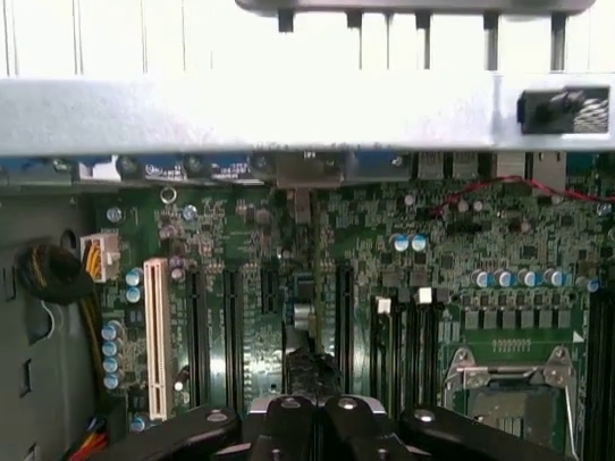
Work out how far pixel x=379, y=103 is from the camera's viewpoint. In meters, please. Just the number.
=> 0.093
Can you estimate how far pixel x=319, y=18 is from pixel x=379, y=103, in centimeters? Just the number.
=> 18.9
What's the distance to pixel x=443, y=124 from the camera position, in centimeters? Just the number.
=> 9.5
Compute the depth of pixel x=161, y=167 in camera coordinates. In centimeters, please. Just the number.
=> 12.7
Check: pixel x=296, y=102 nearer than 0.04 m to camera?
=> no
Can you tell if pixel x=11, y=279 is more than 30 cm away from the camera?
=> no
